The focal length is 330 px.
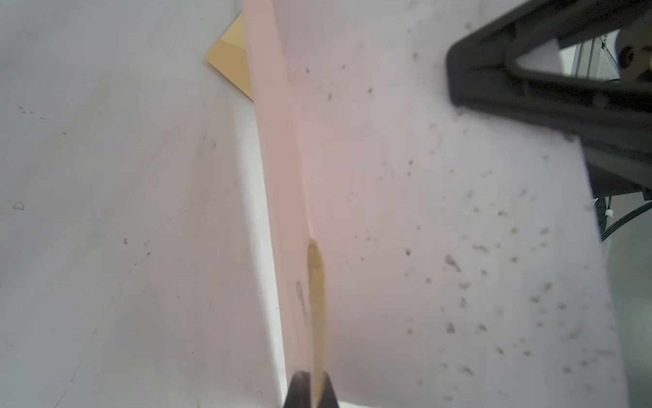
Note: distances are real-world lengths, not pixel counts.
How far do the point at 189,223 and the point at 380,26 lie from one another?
0.16 metres

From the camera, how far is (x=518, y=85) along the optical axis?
81mm

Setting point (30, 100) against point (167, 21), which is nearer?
point (30, 100)

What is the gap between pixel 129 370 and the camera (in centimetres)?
17.9

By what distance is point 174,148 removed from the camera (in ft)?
0.69

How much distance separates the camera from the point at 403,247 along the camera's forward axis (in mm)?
92

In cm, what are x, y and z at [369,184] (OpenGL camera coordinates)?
(1.3, 0.5, -9.7)

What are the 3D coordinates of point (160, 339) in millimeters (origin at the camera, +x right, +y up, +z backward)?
(-98, -75, -189)

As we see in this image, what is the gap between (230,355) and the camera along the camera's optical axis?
0.21 meters

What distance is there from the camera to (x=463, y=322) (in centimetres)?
8.6

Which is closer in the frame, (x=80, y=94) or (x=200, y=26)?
(x=80, y=94)

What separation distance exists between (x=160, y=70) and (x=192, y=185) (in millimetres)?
74

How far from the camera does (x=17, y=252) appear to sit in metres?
0.16

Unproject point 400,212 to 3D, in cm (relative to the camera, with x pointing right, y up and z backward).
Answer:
(2.1, -0.2, -9.3)

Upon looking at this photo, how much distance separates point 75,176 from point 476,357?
0.690ft

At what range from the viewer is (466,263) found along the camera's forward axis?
0.285 feet

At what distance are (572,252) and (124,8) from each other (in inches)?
10.28

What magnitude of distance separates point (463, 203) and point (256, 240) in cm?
16.5

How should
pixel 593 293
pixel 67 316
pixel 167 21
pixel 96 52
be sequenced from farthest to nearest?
pixel 167 21, pixel 96 52, pixel 67 316, pixel 593 293

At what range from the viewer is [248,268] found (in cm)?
22.2

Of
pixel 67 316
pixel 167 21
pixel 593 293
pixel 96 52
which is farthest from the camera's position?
pixel 167 21

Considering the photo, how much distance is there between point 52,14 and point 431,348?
255mm

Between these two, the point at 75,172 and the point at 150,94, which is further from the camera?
the point at 150,94
